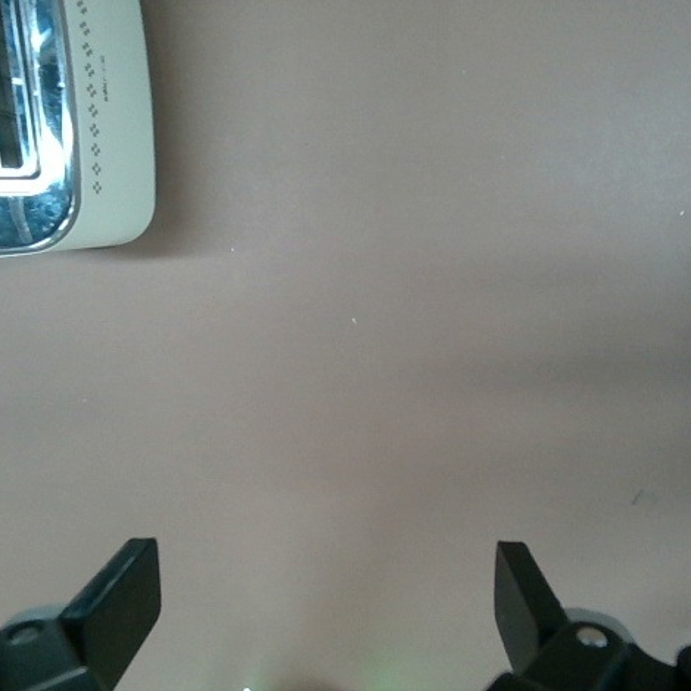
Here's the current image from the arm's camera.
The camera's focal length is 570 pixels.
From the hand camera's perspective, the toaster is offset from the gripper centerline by 18.5cm up.
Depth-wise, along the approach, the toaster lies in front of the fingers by 23.9cm.
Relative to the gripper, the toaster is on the left.
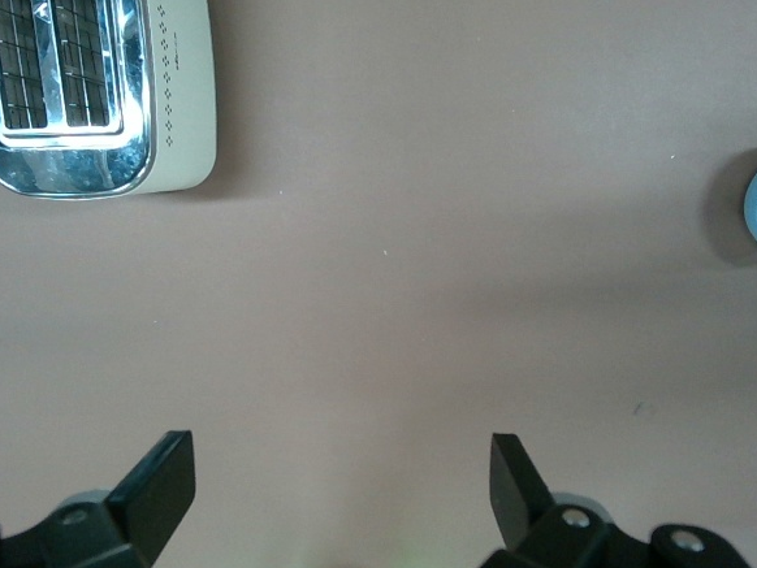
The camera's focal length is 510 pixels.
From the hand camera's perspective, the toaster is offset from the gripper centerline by 22.2cm up.
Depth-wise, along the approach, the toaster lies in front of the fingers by 27.1cm.
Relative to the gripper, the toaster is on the left.
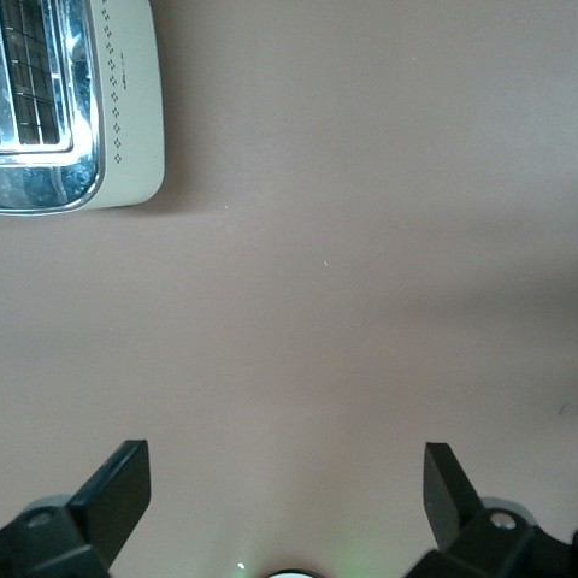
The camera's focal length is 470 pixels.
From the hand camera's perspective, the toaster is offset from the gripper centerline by 21.8cm up.
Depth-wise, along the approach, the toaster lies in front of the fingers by 26.0cm.
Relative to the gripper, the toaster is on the left.
